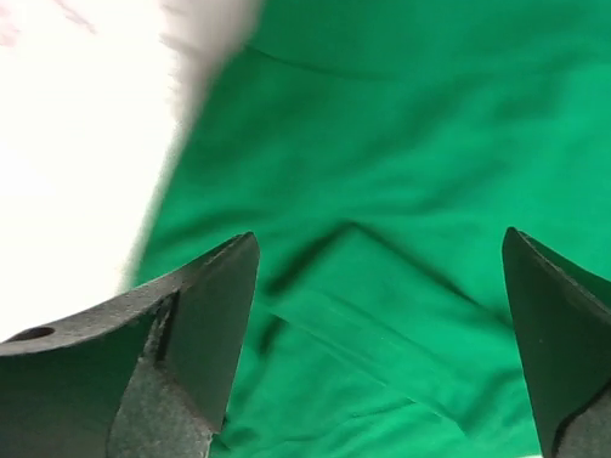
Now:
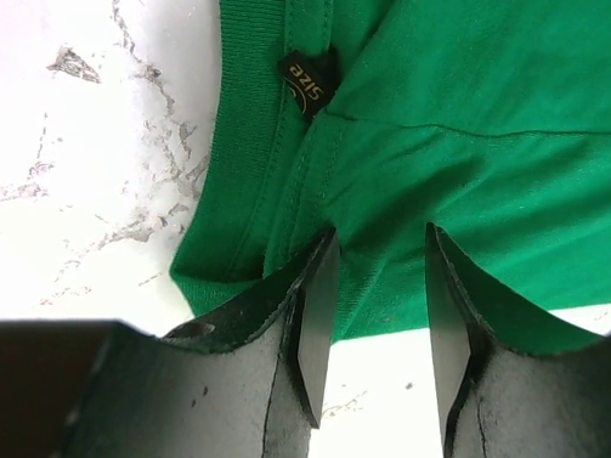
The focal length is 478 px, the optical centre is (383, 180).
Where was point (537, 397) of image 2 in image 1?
on the gripper
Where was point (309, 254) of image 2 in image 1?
on the gripper
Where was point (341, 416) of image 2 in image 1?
out of view
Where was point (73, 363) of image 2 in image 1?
on the gripper
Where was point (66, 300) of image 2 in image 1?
out of view
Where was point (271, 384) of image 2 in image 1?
on the gripper
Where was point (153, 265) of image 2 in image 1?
out of view
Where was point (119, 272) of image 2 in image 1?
out of view
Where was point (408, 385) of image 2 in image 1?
out of view
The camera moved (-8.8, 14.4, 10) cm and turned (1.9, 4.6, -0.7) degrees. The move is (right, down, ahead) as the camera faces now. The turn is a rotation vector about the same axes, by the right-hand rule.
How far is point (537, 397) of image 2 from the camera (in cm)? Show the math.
Same point in image 1: it moves with the camera, so can't triangulate
Estimated depth ≈ 4.9 cm
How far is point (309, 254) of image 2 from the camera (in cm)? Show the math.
Same point in image 1: it moves with the camera, so can't triangulate
Estimated depth ≈ 11.8 cm
